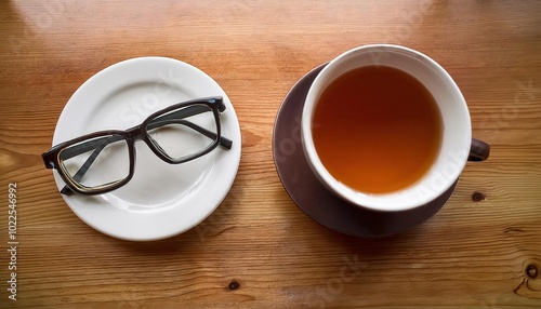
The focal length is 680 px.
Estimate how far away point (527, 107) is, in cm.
55.3
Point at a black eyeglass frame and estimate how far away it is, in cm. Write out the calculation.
Pixel: (136, 135)
Endpoints: (48, 168), (225, 107)
Size in pixels = √((225 - 48)² + (168 - 107)²) = 187 px
Actual size ≈ 14.1 cm
Depth = focal length × actual size / size in pixels = 680 × 14.1 / 187 = 51.3 cm
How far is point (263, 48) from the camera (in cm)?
55.2
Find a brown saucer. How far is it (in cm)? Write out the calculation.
Pixel: (320, 193)
Endpoints: (275, 126), (390, 234)
Size in pixels = √((390 - 275)² + (234 - 126)²) = 158 px
Actual size ≈ 11.6 cm
Depth = focal length × actual size / size in pixels = 680 × 11.6 / 158 = 49.9 cm
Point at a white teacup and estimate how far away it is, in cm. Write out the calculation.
Pixel: (449, 122)
Endpoints: (330, 62), (458, 176)
Size in pixels = √((458 - 330)² + (176 - 62)²) = 171 px
Actual size ≈ 11.8 cm
Depth = focal length × actual size / size in pixels = 680 × 11.8 / 171 = 46.9 cm
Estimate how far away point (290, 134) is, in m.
0.511
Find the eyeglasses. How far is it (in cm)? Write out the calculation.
Pixel: (119, 147)
Endpoints: (45, 166), (223, 110)
Size in pixels = √((223 - 45)² + (166 - 110)²) = 187 px
Actual size ≈ 14.3 cm
Depth = focal length × actual size / size in pixels = 680 × 14.3 / 187 = 52.0 cm
